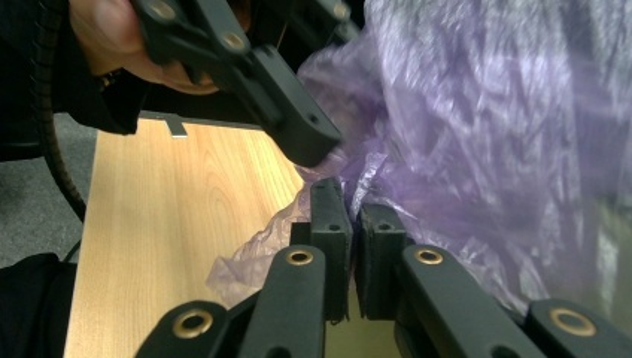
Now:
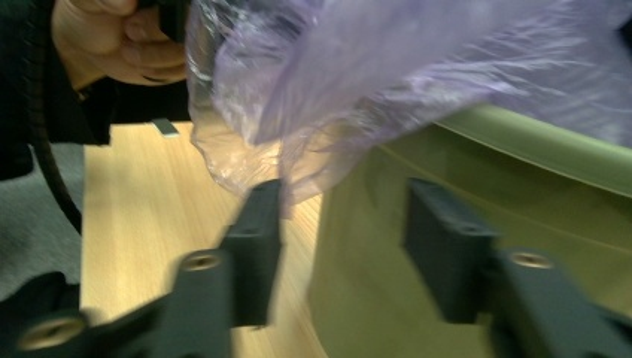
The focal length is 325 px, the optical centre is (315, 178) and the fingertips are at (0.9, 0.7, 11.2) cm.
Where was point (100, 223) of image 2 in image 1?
[101, 219]
